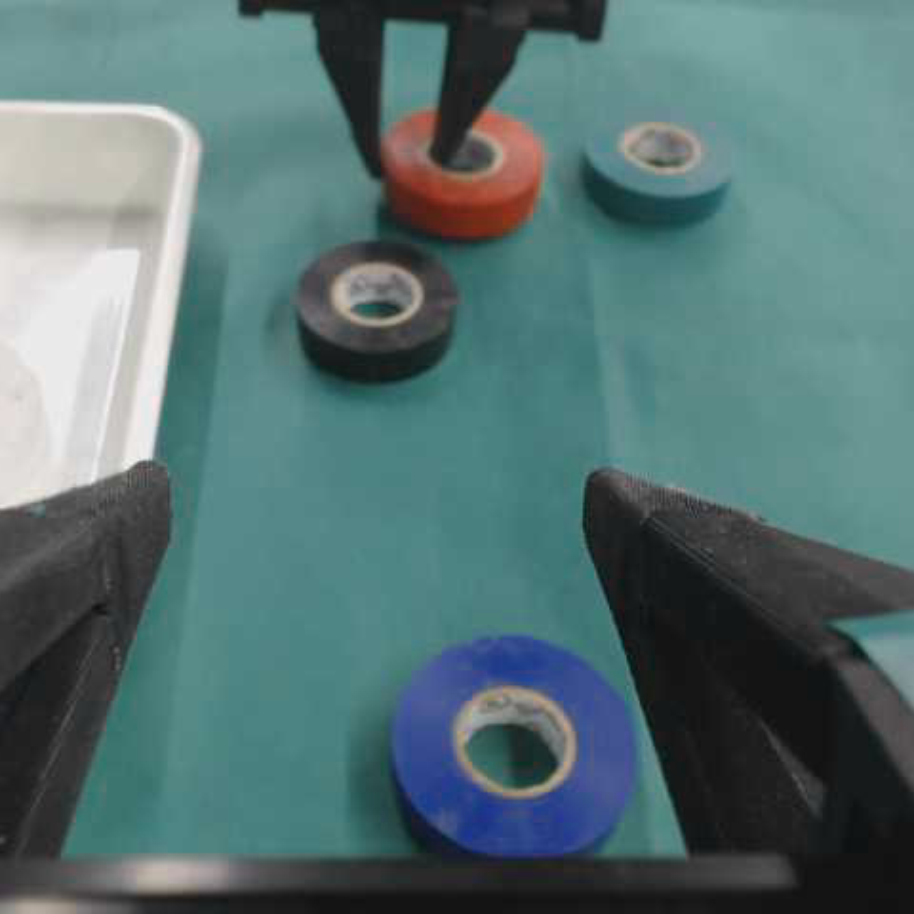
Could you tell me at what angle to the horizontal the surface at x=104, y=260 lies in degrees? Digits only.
1
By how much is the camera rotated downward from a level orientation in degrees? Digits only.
50
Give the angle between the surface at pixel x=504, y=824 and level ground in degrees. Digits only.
1
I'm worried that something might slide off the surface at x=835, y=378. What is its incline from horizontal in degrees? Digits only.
0
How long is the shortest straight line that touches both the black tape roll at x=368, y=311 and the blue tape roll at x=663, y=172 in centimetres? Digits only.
9.9
